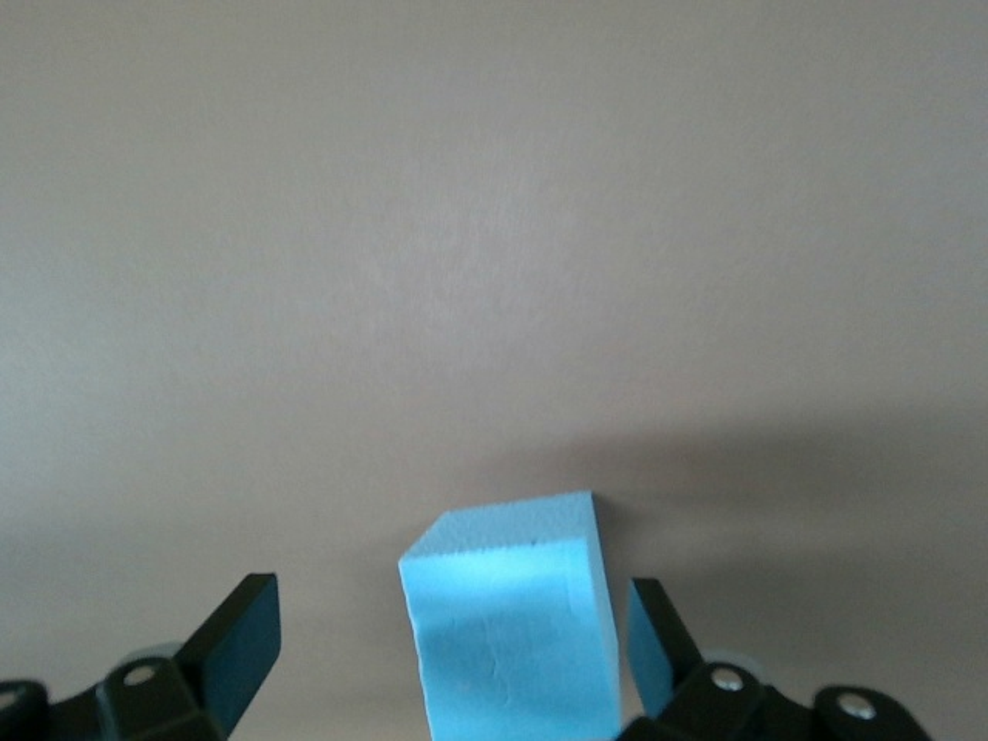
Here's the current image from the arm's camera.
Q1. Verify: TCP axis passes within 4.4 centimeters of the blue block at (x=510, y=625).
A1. Yep.

